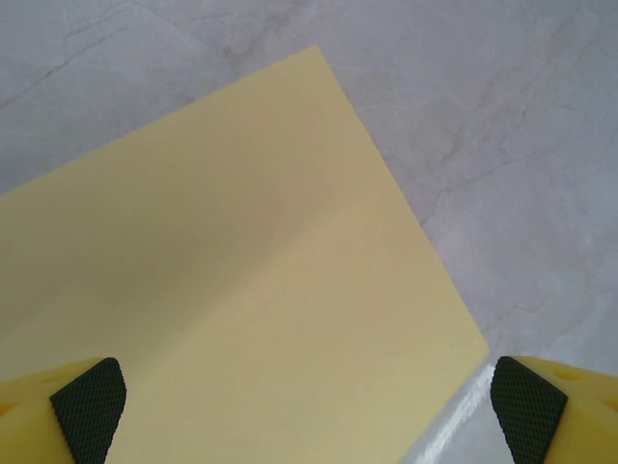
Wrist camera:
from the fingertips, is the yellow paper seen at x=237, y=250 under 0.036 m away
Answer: no
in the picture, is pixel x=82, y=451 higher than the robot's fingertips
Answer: no
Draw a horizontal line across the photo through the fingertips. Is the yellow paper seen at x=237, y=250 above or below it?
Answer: above
